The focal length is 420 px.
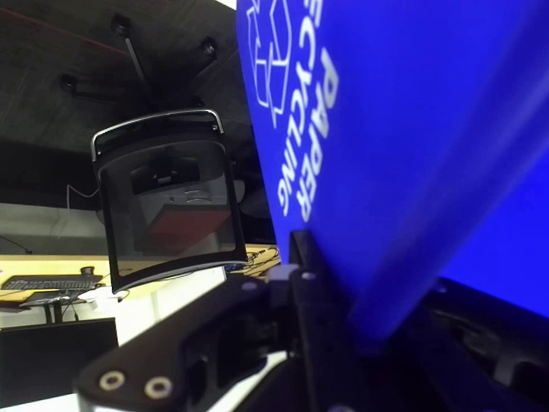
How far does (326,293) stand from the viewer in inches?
4.63

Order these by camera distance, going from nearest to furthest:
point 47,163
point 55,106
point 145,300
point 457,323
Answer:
point 457,323
point 55,106
point 47,163
point 145,300

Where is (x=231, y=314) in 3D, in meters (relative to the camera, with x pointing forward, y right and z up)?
(0.107, -0.011, -0.028)

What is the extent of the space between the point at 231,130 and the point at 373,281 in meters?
2.41

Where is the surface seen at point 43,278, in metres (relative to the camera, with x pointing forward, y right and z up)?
(1.973, -1.132, -0.355)

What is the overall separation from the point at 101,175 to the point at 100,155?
0.08m

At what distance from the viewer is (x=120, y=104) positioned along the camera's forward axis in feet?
6.90

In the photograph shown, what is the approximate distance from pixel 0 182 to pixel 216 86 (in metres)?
1.48

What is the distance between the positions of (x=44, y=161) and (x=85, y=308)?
0.93 meters

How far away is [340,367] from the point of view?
0.08 metres

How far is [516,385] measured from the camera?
0.10 meters

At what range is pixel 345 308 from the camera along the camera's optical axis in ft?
0.35

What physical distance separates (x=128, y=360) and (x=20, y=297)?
2525 mm

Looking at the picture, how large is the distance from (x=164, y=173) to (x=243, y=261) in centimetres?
50.7

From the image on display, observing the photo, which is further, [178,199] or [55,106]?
[55,106]

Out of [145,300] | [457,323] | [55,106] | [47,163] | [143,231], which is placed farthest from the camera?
[145,300]

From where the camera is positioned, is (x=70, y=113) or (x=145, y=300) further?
(x=145, y=300)

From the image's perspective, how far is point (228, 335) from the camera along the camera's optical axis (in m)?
0.11

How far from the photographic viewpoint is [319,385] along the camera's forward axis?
7.5 centimetres

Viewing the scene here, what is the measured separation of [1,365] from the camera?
198.8cm

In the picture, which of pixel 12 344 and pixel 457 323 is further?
pixel 12 344

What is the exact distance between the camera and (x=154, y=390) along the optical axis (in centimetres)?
8.4

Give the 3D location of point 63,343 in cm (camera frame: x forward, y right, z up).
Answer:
(220.2, -114.7, -75.0)
